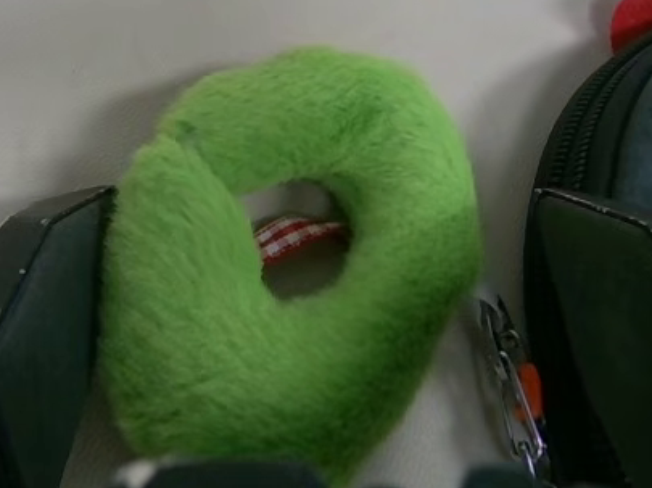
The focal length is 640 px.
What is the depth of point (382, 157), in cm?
10.1
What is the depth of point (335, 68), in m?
0.102
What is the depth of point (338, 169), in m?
0.102
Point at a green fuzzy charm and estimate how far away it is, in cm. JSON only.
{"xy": [218, 369], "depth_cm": 8.2}
